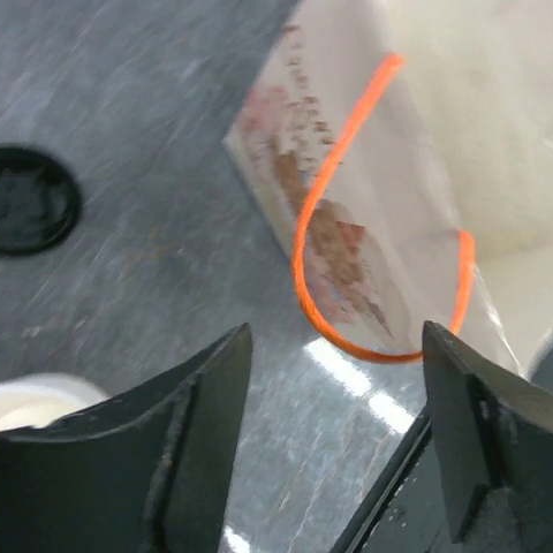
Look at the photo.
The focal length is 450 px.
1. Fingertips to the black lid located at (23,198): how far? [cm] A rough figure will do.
The gap is 34 centimeters.
